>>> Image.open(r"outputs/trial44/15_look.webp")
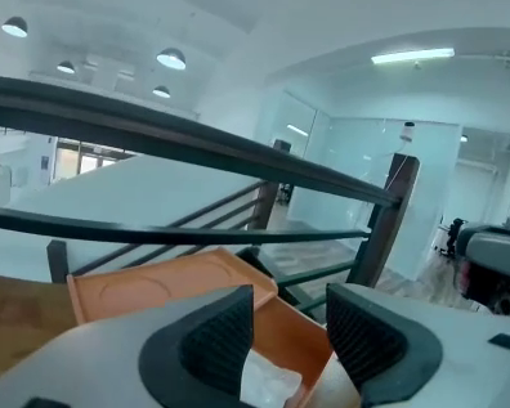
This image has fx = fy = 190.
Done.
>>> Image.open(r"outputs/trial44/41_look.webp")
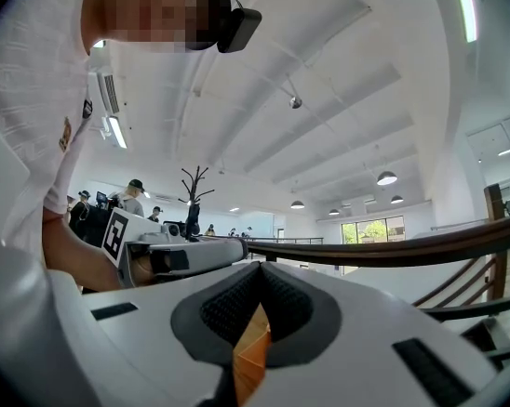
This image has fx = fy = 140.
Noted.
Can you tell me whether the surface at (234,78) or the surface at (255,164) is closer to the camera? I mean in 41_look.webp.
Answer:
The surface at (234,78).
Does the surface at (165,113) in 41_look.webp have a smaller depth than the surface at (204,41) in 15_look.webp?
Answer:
Yes.
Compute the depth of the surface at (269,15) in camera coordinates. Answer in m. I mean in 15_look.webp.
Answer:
About 3.13 m.
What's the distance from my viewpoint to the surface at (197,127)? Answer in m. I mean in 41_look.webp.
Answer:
About 3.59 m.
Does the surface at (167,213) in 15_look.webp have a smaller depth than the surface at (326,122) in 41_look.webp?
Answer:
Yes.
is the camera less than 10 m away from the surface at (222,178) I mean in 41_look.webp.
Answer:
Yes.
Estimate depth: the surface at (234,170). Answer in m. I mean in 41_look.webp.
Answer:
About 5.92 m.
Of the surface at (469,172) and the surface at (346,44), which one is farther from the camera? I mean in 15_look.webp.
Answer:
The surface at (469,172).
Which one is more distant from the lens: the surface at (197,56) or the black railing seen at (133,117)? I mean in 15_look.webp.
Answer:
The surface at (197,56).
